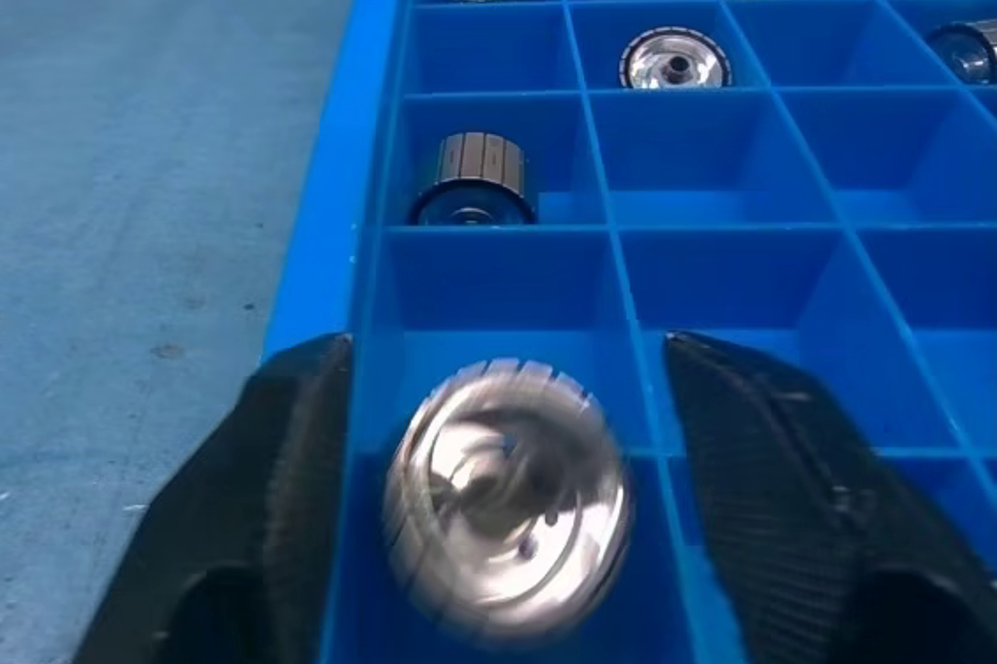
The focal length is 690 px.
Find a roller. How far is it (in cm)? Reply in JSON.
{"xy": [509, 500], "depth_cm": 11.2}
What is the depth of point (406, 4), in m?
0.225
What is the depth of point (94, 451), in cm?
16.8
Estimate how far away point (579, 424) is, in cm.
11.4
